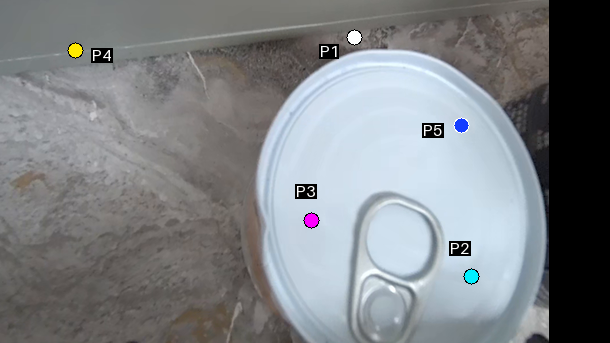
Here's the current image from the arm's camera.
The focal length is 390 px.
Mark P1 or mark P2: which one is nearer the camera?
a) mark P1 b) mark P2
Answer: b
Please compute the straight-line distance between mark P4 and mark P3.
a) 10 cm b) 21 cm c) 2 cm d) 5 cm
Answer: a
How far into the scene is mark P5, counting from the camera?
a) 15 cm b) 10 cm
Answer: b
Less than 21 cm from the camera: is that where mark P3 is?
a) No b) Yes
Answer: b
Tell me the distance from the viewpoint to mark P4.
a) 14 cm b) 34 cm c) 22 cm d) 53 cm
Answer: a
